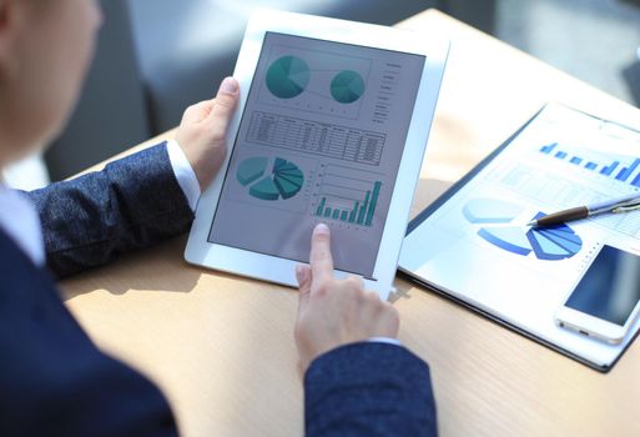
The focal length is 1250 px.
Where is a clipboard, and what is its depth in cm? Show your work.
Position in the image: (535, 256)
Edges: (478, 311), (588, 114)
Size in pixels = √((588 - 478)² + (311 - 114)²) = 226 px
Real size ≈ 19.5 cm
Distance = focal length · real size / size in pixels = 1250 · 19.5 / 226 = 107.9 cm
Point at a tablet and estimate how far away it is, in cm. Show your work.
Position in the image: (320, 147)
Edges: (257, 277), (379, 28)
Size in pixels = √((379 - 257)² + (277 - 28)²) = 277 px
Real size ≈ 23.6 cm
Distance = focal length · real size / size in pixels = 1250 · 23.6 / 277 = 106.5 cm
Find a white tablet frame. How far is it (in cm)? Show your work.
Position in the image: (407, 161)
Edges: (252, 276), (389, 29)
Size in pixels = √((389 - 252)² + (276 - 29)²) = 282 px
Real size ≈ 23.9 cm
Distance = focal length · real size / size in pixels = 1250 · 23.9 / 282 = 105.9 cm
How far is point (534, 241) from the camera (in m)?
1.054
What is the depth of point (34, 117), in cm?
80.1
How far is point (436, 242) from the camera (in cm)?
106.6
